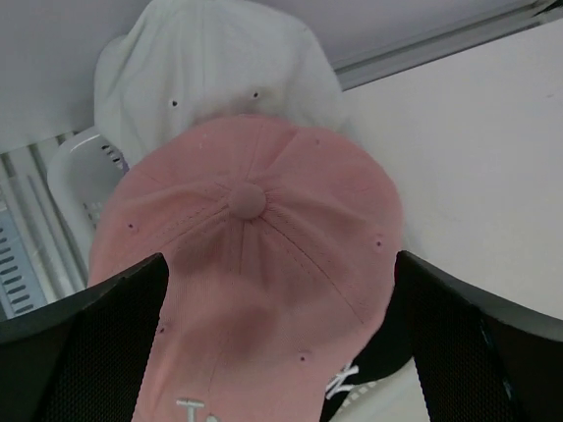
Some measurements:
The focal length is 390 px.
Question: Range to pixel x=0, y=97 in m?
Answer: Pixel x=0, y=97 sits about 0.302 meters away.

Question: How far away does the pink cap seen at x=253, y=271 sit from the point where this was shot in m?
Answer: Looks like 0.179 meters.

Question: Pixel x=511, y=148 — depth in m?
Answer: 0.524 meters from the camera.

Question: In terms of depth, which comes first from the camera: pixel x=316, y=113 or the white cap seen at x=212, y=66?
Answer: The white cap seen at x=212, y=66 sits closer.

